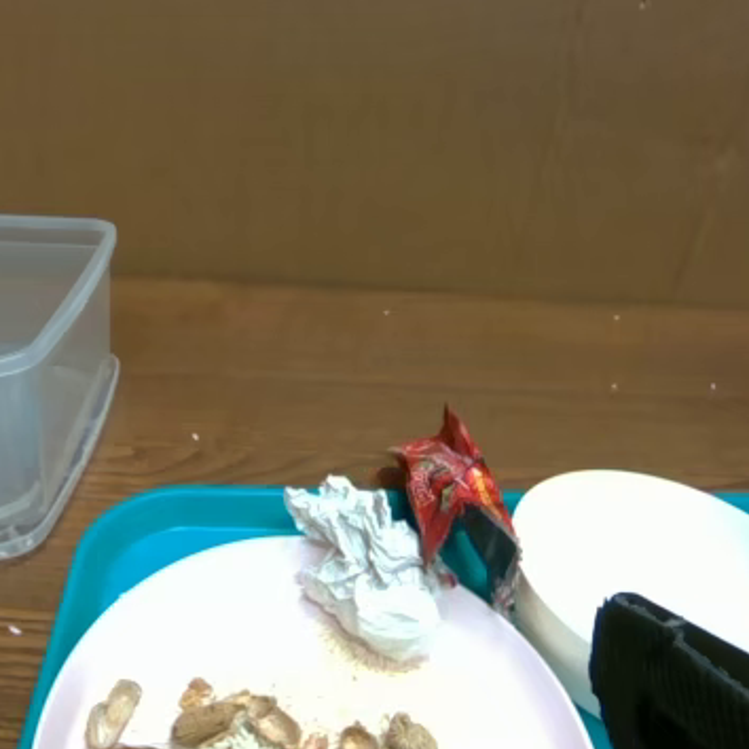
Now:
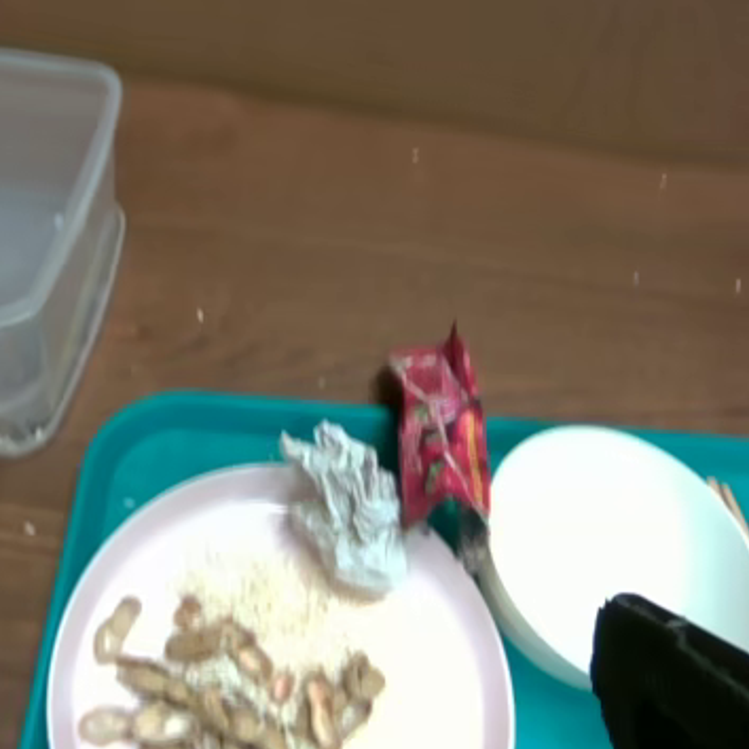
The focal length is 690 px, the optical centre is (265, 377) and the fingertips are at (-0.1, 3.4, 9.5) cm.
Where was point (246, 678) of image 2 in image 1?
out of view
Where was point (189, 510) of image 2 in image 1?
[190, 585]
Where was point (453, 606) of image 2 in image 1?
[500, 659]
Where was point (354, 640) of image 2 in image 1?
[392, 704]
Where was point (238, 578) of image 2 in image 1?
[250, 650]
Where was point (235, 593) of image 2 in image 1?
[249, 666]
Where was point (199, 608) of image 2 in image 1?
[209, 688]
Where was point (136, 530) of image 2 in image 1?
[133, 605]
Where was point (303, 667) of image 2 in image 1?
[337, 729]
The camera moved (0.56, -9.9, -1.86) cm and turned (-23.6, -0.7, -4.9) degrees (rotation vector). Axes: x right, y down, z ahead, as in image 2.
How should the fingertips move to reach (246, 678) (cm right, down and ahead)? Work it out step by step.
Match in image 1: out of view, so can't triangulate
Depth by eye ≈ 27.6 cm
Right of the camera = (x - centre x) × depth / focal length = (246 - 265) × 27.6 / 690 = -0.8 cm
Down from the camera = (y - centre y) × depth / focal length = (678 - 377) × 27.6 / 690 = 12.0 cm
Offset = (right, down, depth) - fingertips = (-0.8, 12.0, 27.6) - (-0.1, 3.4, 9.5) = (-0.7, 8.6, 18.1) cm
Would the fingertips close on that exact spot? no
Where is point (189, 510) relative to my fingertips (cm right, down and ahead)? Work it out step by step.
Match in image 1: (190, 585)
Lens distortion: small
Corrected for the turn = (190, 585) rotated by (23.6, 0.7, 4.9) degrees = (196, 288)
Parallax in y = 288 - 510 = -222 px
Pixels from centre = 288 - 377 = -89 px
Depth = (focal length × move down - pixels from centre × move ahead) / parallax = (690 × (-9.9) - (-89) × (-1.86)) / (-222) = (-6831 - 165.54) / (-222) = -6996.54 / (-222) = 31.5 cm
Right of the camera = (x - centre x) × depth / focal length = (189 - 265) × 31.5 / 690 = -3.5 cm
Down from the camera = (y - centre y) × depth / focal length = (510 - 377) × 31.5 / 690 = 6.1 cm
Offset = (right, down, depth) - fingertips = (-3.5, 6.1, 31.5) - (-0.1, 3.4, 9.5) = (-3.4, 2.7, 22.0) cm
Would the fingertips close on that exact spot? no
